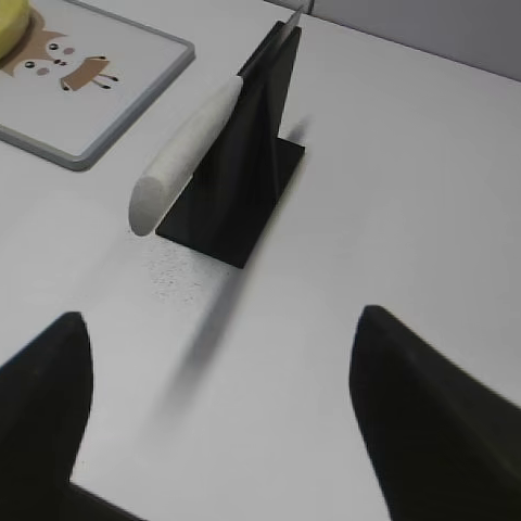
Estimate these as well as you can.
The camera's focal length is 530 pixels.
For my lab report, what is the width of the knife handle? Tell me briefly.
The knife handle measures 2.0cm across.

How far does the camera sit from the knife handle? Tell me briefly.
From the lens, the knife handle is about 26.7cm away.

